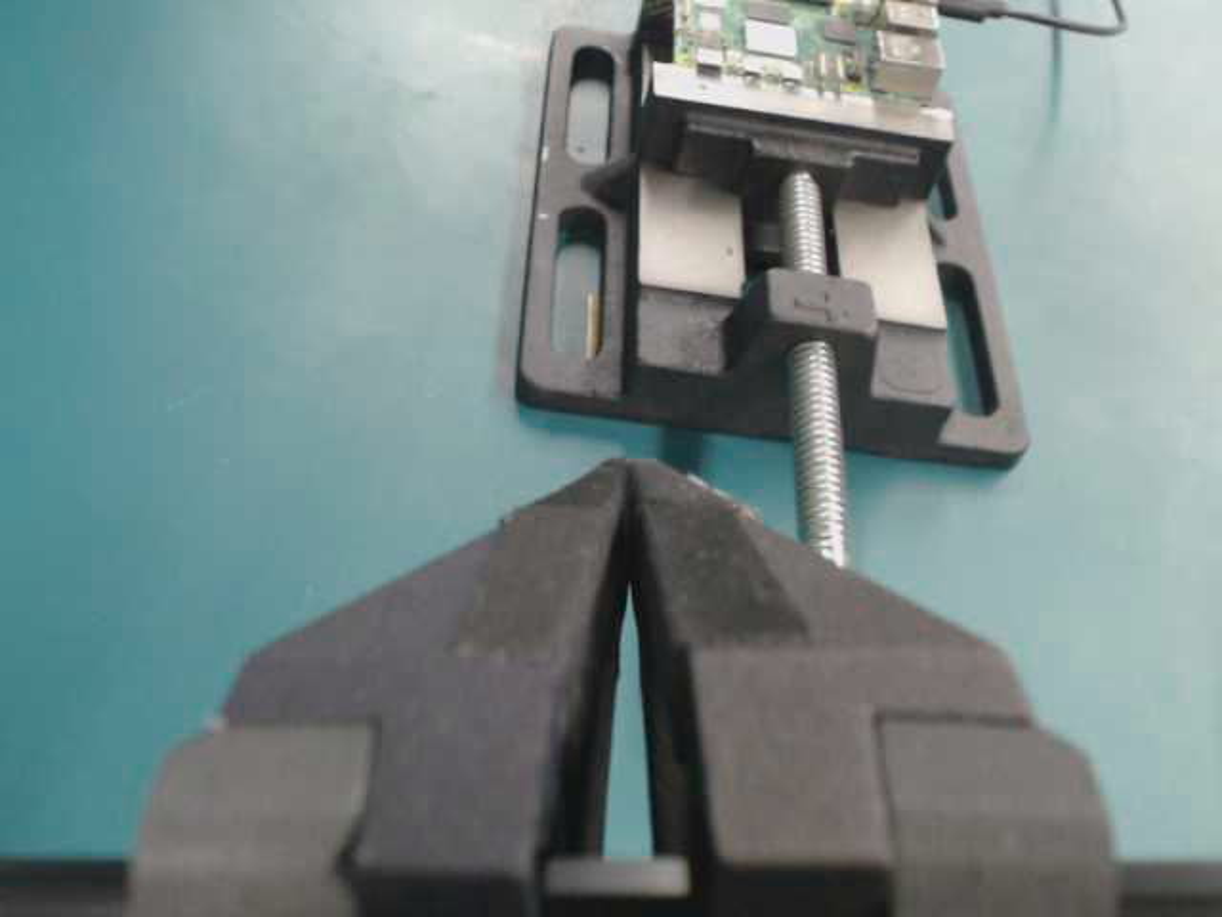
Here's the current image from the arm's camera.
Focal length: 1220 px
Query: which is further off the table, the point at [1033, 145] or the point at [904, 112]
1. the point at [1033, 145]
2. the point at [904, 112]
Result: 2
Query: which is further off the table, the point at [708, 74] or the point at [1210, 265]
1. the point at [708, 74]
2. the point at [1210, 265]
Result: 1
